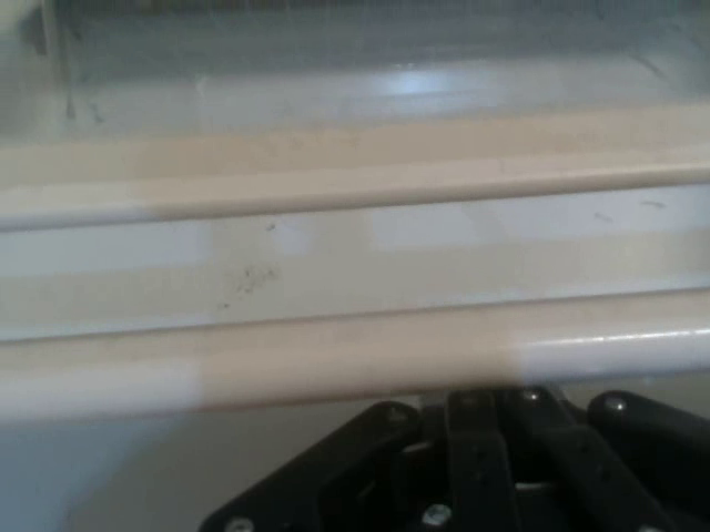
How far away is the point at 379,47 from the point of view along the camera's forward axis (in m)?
0.362

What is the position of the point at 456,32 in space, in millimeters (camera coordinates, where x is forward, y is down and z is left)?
(367, -127, -55)

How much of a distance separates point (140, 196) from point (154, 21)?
275 mm

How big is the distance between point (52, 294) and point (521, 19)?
0.278 meters

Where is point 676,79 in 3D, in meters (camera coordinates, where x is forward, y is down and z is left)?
(0.351, -0.097, -0.166)

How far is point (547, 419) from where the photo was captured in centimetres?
12.9

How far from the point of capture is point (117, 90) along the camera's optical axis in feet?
1.134

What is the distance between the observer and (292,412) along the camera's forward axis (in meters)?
0.269

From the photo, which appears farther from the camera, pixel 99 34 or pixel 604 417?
pixel 99 34

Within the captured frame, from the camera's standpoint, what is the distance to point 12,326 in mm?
287

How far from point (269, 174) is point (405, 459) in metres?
0.061

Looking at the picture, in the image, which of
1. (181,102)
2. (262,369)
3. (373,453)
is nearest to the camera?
(373,453)

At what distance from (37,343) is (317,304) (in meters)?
0.147

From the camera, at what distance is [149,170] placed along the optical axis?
13.2 cm

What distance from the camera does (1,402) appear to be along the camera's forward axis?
146 mm

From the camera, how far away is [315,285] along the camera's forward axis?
0.296 metres

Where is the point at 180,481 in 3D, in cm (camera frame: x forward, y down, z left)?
(25.6, 8.2, 6.6)

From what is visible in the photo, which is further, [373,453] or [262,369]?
[262,369]

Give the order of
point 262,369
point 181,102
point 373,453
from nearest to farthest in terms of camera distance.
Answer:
point 373,453 < point 262,369 < point 181,102

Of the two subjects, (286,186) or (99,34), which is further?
(99,34)

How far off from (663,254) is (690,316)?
160 millimetres

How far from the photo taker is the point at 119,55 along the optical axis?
0.356m

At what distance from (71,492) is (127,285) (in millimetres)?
87
